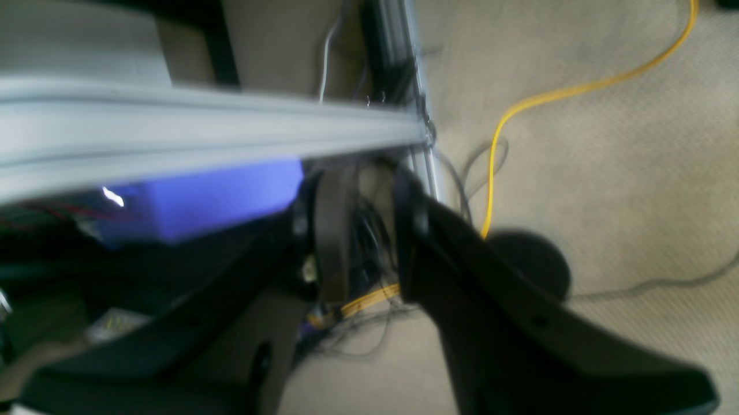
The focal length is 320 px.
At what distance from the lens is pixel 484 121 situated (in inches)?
17.76

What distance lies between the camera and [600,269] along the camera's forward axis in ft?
1.369

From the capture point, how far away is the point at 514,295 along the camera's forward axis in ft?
0.204

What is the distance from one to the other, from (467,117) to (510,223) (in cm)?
16.7

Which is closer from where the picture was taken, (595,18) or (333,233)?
(333,233)

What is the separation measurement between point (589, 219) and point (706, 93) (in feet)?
0.592

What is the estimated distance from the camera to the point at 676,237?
0.377 meters

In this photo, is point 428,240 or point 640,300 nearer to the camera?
point 428,240

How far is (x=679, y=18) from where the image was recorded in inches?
13.60

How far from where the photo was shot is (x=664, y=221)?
38.0 cm

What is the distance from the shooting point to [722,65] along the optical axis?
0.334 metres

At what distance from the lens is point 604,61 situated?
1.254ft

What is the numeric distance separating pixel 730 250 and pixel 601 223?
12.9 centimetres

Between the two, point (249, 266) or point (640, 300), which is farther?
point (640, 300)

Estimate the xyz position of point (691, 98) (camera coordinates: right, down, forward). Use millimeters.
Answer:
(363, -123, 350)

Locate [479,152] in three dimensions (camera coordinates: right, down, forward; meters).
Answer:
(0.159, -0.081, 0.461)

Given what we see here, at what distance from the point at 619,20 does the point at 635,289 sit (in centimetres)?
33.3

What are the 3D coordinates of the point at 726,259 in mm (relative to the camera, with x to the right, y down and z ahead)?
(413, 60, 360)

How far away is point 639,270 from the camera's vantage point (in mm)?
399

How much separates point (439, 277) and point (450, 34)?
0.465m

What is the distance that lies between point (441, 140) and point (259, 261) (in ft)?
1.455
